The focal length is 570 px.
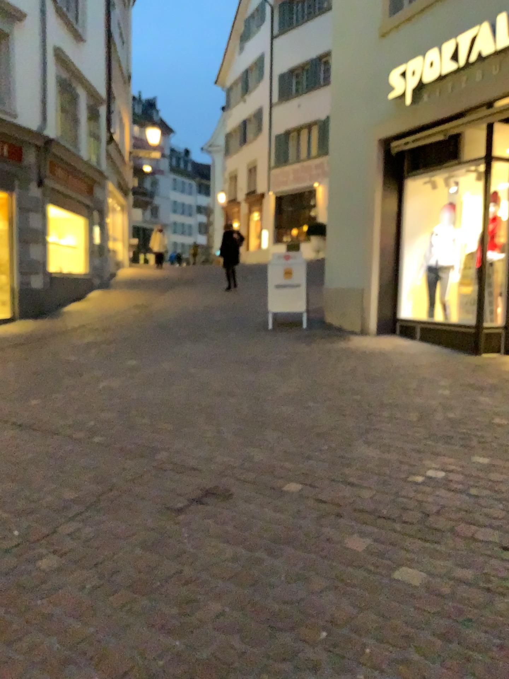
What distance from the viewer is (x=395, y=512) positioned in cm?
255

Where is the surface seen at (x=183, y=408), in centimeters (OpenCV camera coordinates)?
(-54, 58, 437)

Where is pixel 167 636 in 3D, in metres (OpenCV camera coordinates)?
(-0.28, 0.98, 1.84)

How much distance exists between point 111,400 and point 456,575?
3267 mm

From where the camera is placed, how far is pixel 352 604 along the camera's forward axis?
193 cm

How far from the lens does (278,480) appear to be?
297 cm

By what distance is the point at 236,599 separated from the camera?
200 centimetres

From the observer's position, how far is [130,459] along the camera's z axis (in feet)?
11.2

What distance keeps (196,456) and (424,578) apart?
165cm

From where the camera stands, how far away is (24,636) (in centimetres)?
192

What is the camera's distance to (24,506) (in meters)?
2.90

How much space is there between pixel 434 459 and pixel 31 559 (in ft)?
6.79

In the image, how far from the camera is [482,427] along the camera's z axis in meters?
3.61

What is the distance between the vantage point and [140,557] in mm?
2322

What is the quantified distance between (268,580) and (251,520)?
48 cm

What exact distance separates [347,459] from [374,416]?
2.65ft

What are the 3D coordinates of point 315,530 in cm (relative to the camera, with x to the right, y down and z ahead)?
(26, 84, 243)
